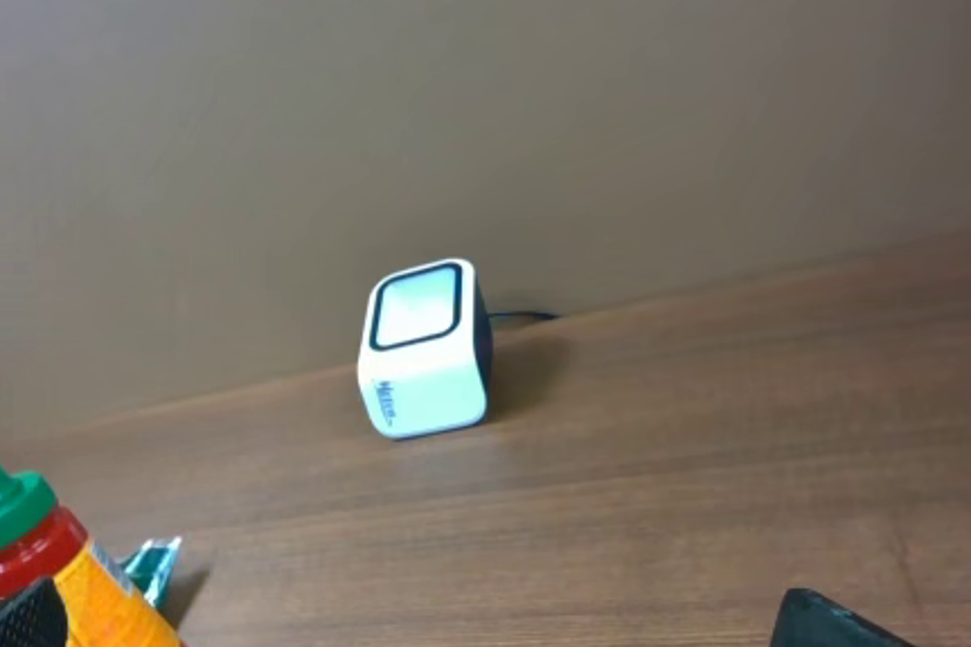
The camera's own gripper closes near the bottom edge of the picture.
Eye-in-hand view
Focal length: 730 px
Prompt: Estimate the left/right move needed to align the gripper with the green lid at x=7, y=501.
Response: Left 16.3 centimeters

Prompt: From the fingertips, how far forward (along the gripper axis) is the green lid at x=7, y=501?
Response: 16.3 centimeters

